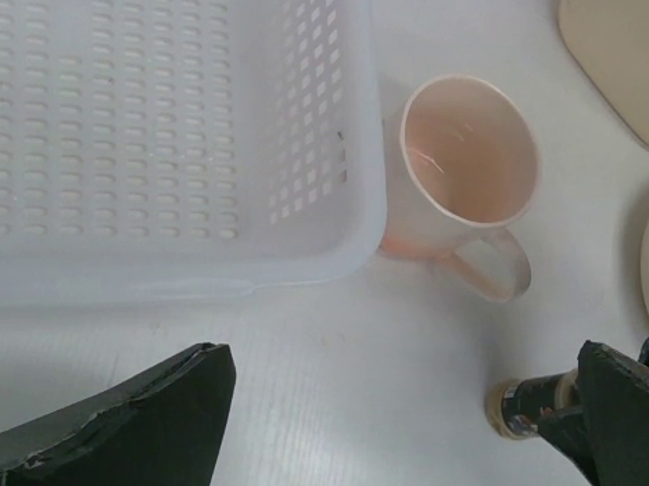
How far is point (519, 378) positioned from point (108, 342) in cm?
25.1

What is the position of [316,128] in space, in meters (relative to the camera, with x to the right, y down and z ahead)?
(-0.003, -0.056, 0.302)

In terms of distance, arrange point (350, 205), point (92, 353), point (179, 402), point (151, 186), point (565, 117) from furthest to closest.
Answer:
point (565, 117)
point (151, 186)
point (92, 353)
point (350, 205)
point (179, 402)

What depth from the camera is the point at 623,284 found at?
435 mm

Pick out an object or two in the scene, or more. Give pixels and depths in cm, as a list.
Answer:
- bottle (520, 406): 34.5 cm

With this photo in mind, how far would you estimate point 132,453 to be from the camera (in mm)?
101

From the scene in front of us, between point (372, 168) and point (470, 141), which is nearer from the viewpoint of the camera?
point (372, 168)

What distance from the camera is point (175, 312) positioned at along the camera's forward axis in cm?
33.1

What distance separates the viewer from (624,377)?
110 mm

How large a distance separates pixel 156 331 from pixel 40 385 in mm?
57

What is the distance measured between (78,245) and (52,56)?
10.4 centimetres

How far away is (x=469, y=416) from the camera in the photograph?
1.207ft

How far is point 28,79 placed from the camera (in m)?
0.338

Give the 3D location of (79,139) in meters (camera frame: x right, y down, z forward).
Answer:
(-0.126, -0.054, 0.338)

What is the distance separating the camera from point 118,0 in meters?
0.366

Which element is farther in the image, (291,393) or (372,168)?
(291,393)

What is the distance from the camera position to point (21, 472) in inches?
2.97

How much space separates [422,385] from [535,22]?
30.7 centimetres
